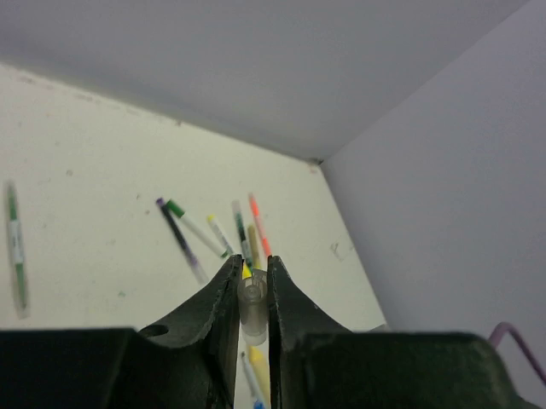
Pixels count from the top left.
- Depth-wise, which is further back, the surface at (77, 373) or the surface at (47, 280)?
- the surface at (47, 280)
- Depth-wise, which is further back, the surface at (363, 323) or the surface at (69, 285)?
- the surface at (363, 323)
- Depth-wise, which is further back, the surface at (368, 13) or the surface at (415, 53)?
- the surface at (415, 53)
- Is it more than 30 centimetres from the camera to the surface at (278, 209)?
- yes
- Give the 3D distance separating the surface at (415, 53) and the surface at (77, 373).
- roughly 83.7 centimetres
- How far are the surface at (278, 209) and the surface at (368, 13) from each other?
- roughly 40.4 centimetres
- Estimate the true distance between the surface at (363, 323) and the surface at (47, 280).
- roughly 57.1 centimetres
